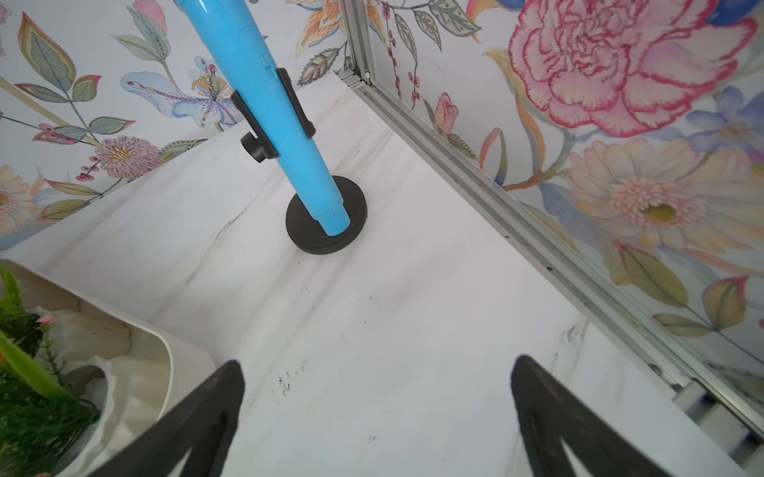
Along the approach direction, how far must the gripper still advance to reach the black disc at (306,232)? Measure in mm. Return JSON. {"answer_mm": 243}
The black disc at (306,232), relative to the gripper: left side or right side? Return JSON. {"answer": "left"}
